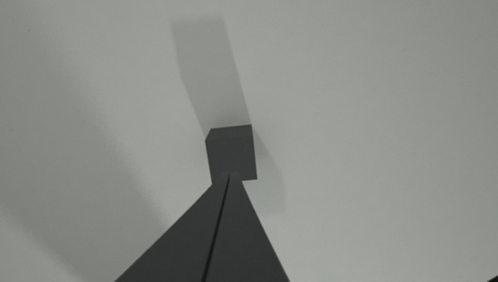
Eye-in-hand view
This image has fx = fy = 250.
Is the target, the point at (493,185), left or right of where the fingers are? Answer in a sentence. In this image, the point at (493,185) sits on the gripper's right.
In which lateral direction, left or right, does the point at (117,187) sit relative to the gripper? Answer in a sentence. In this image, the point at (117,187) sits on the gripper's left.
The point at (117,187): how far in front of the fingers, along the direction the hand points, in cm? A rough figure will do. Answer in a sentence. Along the gripper's pointing direction, the point at (117,187) lies ahead of the fingertips by 9 cm.
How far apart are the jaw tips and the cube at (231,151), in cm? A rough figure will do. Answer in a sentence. The gap from the gripper tips to the cube at (231,151) is around 5 cm.
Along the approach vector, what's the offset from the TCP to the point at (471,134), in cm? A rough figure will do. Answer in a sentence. Depth-wise, along the approach, the point at (471,134) lies in front of the fingers by 10 cm.
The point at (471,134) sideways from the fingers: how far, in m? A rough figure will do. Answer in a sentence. The lateral shift required before the jaws line up with the point at (471,134) is 0.20 m to the right.
